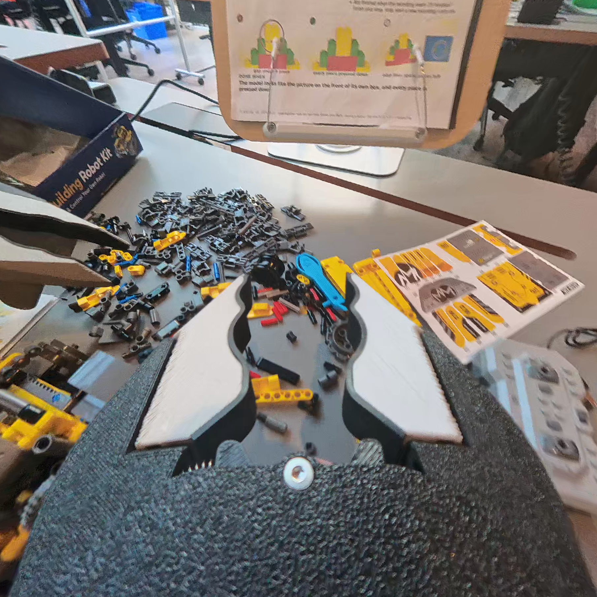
Estimate the distance from the camera to the point at (434,53). Answer in metres. Round it. Answer in a sentence.
=> The point at (434,53) appears at a camera distance of 0.32 m.
Tell me the distance from the viewpoint to the point at (543,184). Answer in metres. Round it. Answer in a sentence.
=> In this image, the depth of the point at (543,184) is roughly 0.40 m.
So how far away from us is the point at (223,312) in this picture? Answer in metres. Round it. Answer in a sentence.
=> The point at (223,312) is at a depth of 0.10 m.
Which of the two, the point at (375,201) or the point at (59,551), is further from the camera? Answer in a sentence.
=> Of the two, the point at (375,201) and the point at (59,551), the farther is the point at (375,201).
depth from camera for the point at (540,280)
Answer in metres. Round it. Answer in a sentence.
=> The range from the camera to the point at (540,280) is 0.29 m.
What's the distance from my viewpoint to the point at (199,333)? Answer in metres. Round it. Answer in a sentence.
=> The camera sees the point at (199,333) at a depth of 0.09 m.
Let me check the distance from the point at (59,551) to the point at (223,312). Answer in metres. Round it. Answer in a sentence.
=> distance from the point at (59,551) to the point at (223,312) is roughly 0.07 m
